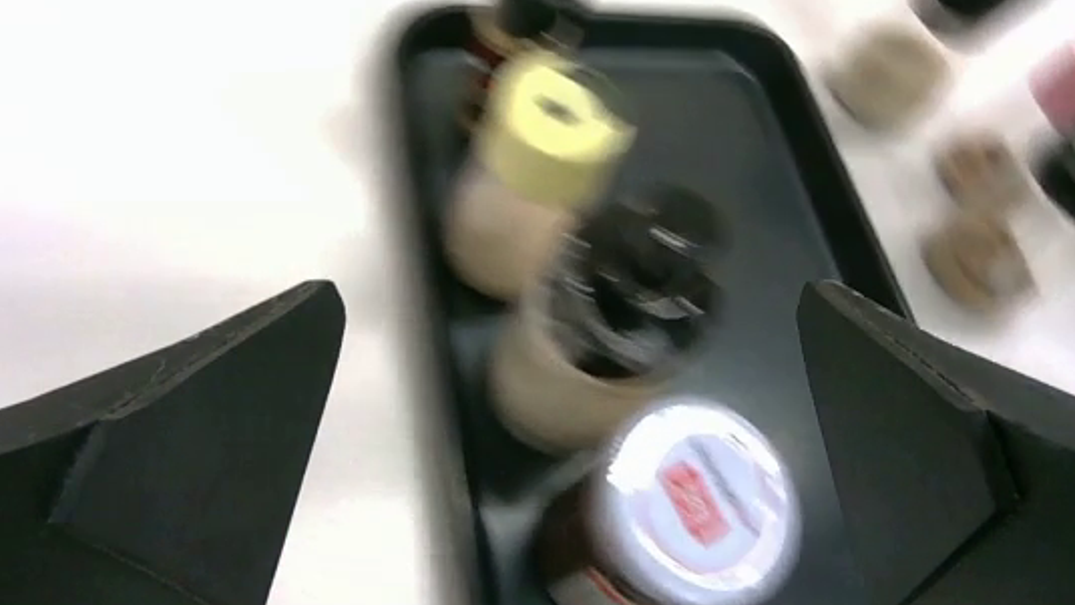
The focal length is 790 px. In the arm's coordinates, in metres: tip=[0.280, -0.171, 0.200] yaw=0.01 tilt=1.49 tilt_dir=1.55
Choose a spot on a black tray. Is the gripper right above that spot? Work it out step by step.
Black tray: at (730, 121)
Spot straight below the gripper: (426, 522)
Offset right in the picture ~ 0.148 m
Offset up in the picture ~ 0.231 m
Picture right, in the arm's axes = (cos(yaw), sin(yaw)) = (cos(0.01), sin(0.01)) = (1.000, 0.010)
Picture up, in the arm's axes = (-sin(yaw), cos(yaw)) = (-0.010, 1.000)
Move = offset right * picture right + offset up * picture up = 0.148 * (1.000, 0.010) + 0.231 * (-0.010, 1.000) = (0.146, 0.232) m
Target = tip + move = (0.280, -0.171) + (0.146, 0.232) = (0.426, 0.061) m
Distance to move = sqrt(0.146**2 + 0.232**2) = 0.274 m
Lined up (within 0.02 m)? 0.274 >= 0.02, so no
